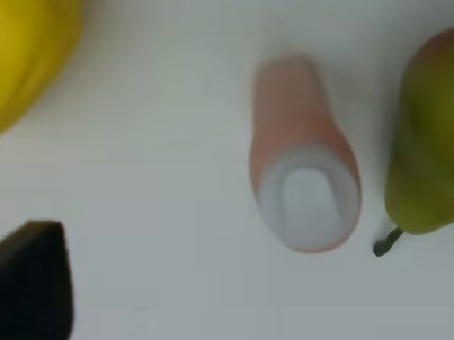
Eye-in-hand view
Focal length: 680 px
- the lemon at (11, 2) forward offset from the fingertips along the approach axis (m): 0.114
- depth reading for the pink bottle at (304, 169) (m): 0.191
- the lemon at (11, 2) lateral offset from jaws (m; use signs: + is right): -0.098
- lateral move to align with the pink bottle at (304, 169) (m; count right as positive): -0.004
